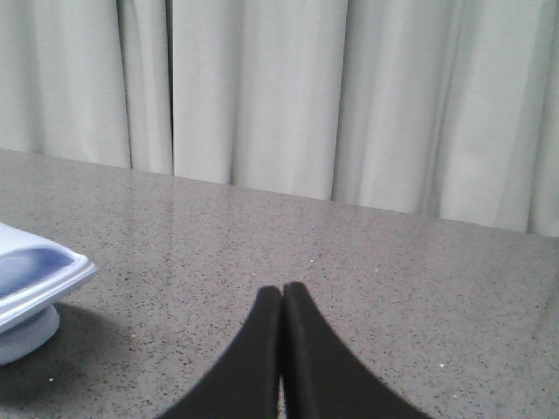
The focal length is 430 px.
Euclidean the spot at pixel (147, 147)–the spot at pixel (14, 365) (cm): 45.0
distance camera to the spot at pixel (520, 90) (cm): 58.8
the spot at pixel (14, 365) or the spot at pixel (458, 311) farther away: spot at pixel (458, 311)
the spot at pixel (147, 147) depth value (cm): 70.4
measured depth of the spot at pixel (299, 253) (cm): 50.1
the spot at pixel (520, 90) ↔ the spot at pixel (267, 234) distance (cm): 39.6
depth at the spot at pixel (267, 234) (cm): 54.2
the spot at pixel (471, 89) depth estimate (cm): 60.3
